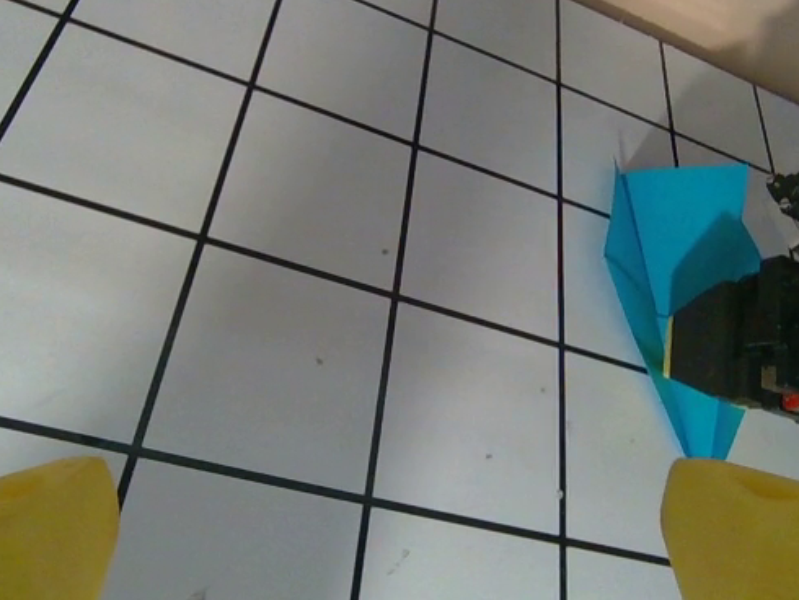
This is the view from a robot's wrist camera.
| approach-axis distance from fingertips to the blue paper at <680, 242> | 11 in. |
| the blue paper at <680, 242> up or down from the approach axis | Down. |
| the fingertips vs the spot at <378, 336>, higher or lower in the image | Lower. |
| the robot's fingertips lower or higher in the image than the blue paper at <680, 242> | Lower. |
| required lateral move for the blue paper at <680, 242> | Right. |
